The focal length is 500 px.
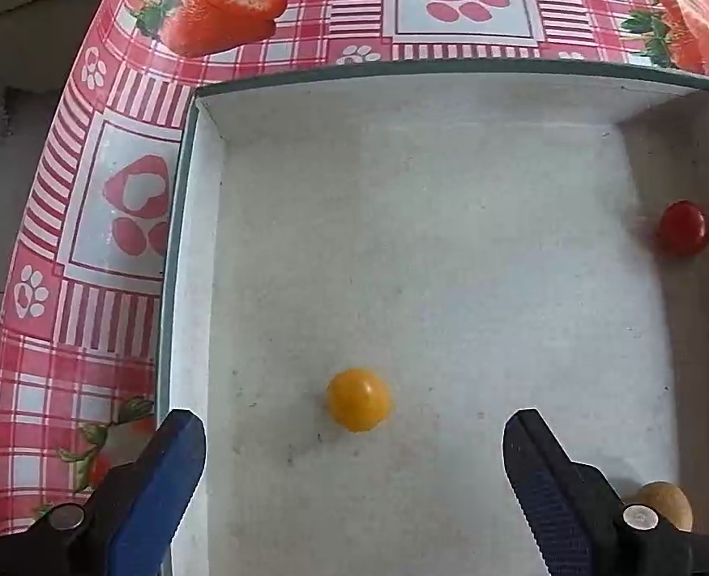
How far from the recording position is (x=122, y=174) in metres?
0.19

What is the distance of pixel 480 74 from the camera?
164mm

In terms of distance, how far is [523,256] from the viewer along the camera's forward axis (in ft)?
0.56

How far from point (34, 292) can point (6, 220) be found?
1.00 m

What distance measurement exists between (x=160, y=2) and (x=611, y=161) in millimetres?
220

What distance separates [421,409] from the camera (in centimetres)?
16.2

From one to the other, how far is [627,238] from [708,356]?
0.06m

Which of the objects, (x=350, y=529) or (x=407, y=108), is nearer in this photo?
(x=350, y=529)

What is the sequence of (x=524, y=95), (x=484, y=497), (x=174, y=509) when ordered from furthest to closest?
(x=524, y=95)
(x=484, y=497)
(x=174, y=509)

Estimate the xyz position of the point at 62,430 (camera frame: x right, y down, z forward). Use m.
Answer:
(-0.106, 0.052, 0.155)

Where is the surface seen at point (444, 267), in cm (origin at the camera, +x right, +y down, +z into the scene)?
(3.2, -0.7, 17.4)

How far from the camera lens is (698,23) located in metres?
0.20

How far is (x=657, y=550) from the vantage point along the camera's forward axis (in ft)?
0.20

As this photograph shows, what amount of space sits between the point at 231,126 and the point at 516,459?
15.7cm

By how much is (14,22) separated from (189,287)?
0.86 metres

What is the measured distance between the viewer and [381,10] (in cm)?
21.6

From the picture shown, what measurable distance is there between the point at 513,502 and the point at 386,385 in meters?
0.06

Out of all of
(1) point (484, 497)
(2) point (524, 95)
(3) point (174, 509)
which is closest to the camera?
(3) point (174, 509)

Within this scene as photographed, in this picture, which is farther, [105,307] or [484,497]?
[105,307]

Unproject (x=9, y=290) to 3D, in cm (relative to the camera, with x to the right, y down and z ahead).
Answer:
(-11.1, 0.1, 13.3)

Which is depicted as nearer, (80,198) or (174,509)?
(174,509)

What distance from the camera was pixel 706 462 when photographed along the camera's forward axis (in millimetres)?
143

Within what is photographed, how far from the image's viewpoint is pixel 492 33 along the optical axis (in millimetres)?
205
